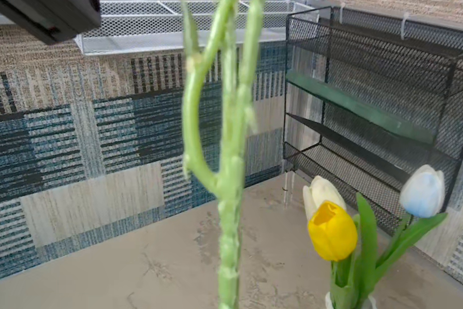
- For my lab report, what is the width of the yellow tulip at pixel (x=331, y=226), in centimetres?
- About 3.9 cm.
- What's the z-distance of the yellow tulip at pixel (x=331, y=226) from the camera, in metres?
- About 0.225 m.
